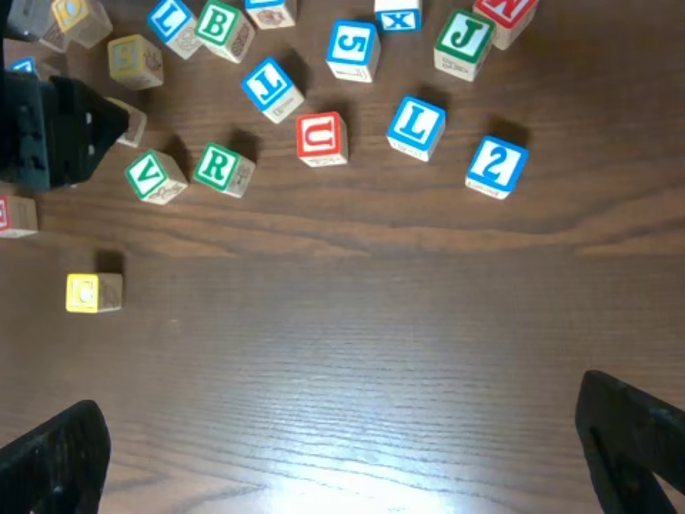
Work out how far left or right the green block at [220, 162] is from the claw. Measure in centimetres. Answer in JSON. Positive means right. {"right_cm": -7.8}
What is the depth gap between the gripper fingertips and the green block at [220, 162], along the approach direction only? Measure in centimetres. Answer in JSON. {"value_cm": 26.5}
